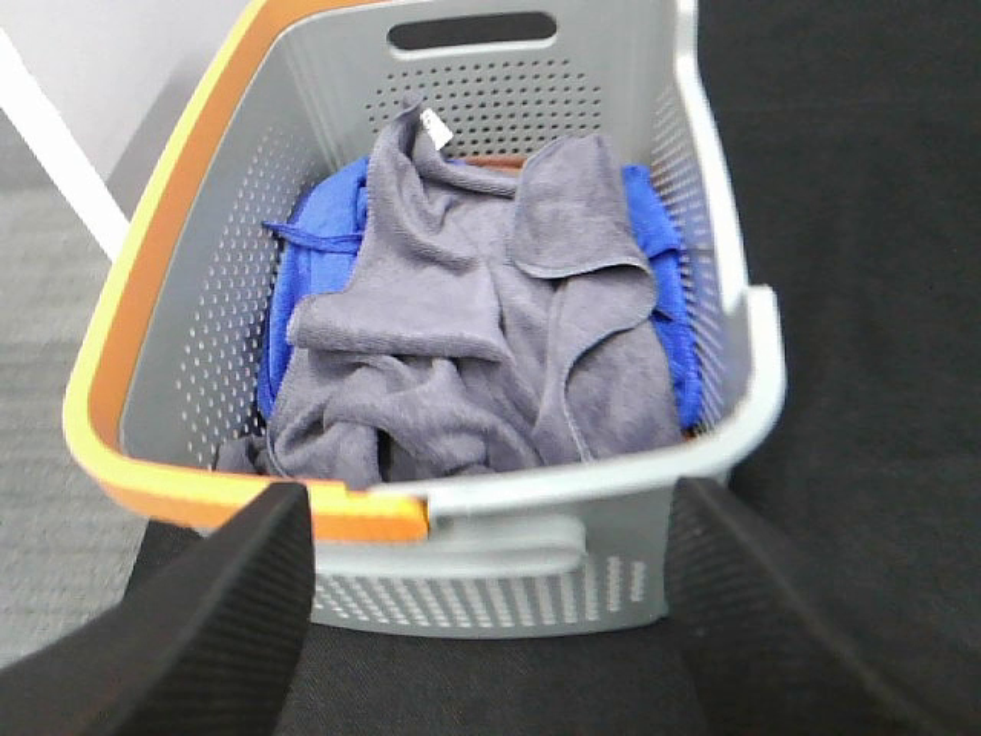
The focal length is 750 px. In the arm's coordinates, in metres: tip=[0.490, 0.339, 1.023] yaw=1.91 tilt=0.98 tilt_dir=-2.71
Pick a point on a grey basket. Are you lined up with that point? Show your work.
Grey basket: at (549, 551)
Going straight down, the gripper lands: below the image
Error right in the image ≈ 0.007 m
Error up in the image ≈ 0.049 m
Image right, in the arm's axes = (cos(yaw), sin(yaw)) = (cos(1.91), sin(1.91)) = (-0.333, 0.943)
Image up, in the arm's axes = (-sin(yaw), cos(yaw)) = (-0.943, -0.333)
Move = error right * image right + error up * image up = 0.007 * (-0.333, 0.943) + 0.049 * (-0.943, -0.333) = (-0.049, -0.010) m
New position = tip + move = (0.490, 0.339) + (-0.049, -0.010) = (0.441, 0.329) m
Distance to move = sqrt((-0.049)^2 + (-0.010)^2) = 0.050 m
Lined up (within 0.02 m)? 0.050 >= 0.02, so no
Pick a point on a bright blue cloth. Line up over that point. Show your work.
Bright blue cloth: at (322, 233)
Going straight down, the gripper lands: below the image
Error right in the image ≈ -0.123 m
Error up in the image ≈ 0.269 m
Image right, in the arm's axes = (cos(yaw), sin(yaw)) = (cos(1.91), sin(1.91)) = (-0.333, 0.943)
Image up, in the arm's axes = (-sin(yaw), cos(yaw)) = (-0.943, -0.333)
Move = error right * image right + error up * image up = -0.123 * (-0.333, 0.943) + 0.269 * (-0.943, -0.333) = (-0.213, -0.206) m
New position = tip + move = (0.490, 0.339) + (-0.213, -0.206) = (0.277, 0.133) m
Distance to move = sqrt((-0.213)^2 + (-0.206)^2) = 0.296 m
Lined up already (within 0.02 m)? 0.296 >= 0.02, so no
